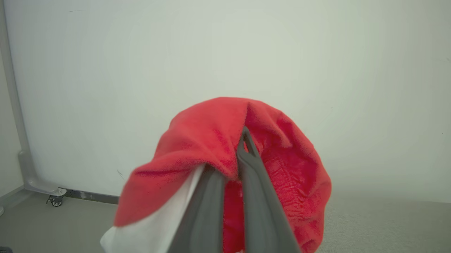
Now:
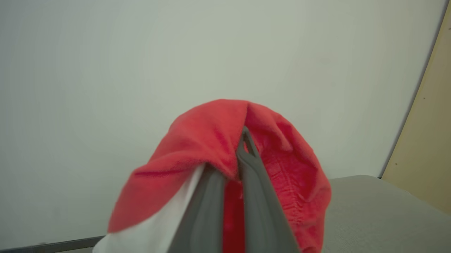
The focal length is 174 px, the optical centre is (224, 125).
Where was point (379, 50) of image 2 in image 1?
out of view
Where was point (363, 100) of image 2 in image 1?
out of view
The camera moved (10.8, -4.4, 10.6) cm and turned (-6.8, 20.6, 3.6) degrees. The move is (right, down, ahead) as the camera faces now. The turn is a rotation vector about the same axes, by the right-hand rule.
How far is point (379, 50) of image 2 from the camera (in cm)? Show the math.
Same point in image 1: out of view, so can't triangulate
Depth by eye ≈ 61.8 cm
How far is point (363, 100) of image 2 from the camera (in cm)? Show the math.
Same point in image 1: out of view, so can't triangulate
Depth by eye ≈ 69.3 cm
